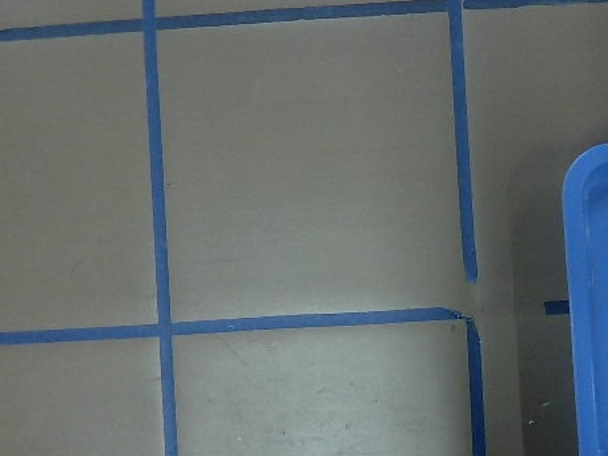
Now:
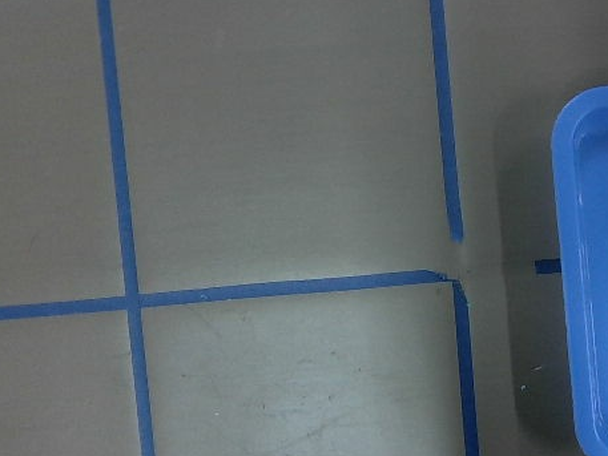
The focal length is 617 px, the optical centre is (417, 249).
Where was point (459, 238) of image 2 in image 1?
[474, 278]
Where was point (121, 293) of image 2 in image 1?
[154, 321]
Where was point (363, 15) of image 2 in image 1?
[390, 69]
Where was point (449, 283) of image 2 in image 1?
[463, 321]
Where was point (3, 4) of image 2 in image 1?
[58, 51]
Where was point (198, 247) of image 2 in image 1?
[228, 280]
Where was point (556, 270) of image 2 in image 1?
[565, 311]
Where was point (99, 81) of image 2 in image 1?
[143, 124]
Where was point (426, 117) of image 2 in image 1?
[445, 165]
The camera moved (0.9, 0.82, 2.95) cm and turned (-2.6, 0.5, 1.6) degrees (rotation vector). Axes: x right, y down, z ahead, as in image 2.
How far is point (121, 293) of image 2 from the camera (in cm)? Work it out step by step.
Same point in image 1: (154, 321)
Lens distortion: small
Corrected for the turn = (154, 321) rotated by (2.6, -0.5, -1.6) degrees = (151, 300)
Disparity in x = 151 - 121 = 30 px
Pixels from centre = 151 - 417 = -266 px
Depth = (focal length * move right - pixels from centre * move ahead) / disparity = (617 * 0.9 - (-266) * 2.95) / 30 = (555.3 - (-784.7)) / 30 = 1340 / 30 = 44.7 cm
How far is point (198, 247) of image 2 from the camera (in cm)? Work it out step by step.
Same point in image 1: (228, 280)
Lens distortion: small
Corrected for the turn = (228, 280) rotated by (2.6, -0.5, -1.6) degrees = (223, 257)
Disparity in x = 223 - 198 = 25 px
Pixels from centre = 223 - 417 = -194 px
Depth = (focal length * move right - pixels from centre * move ahead) / disparity = (617 * 0.9 - (-194) * 2.95) / 25 = (555.3 - (-572.3)) / 25 = 1127.6 / 25 = 45.1 cm
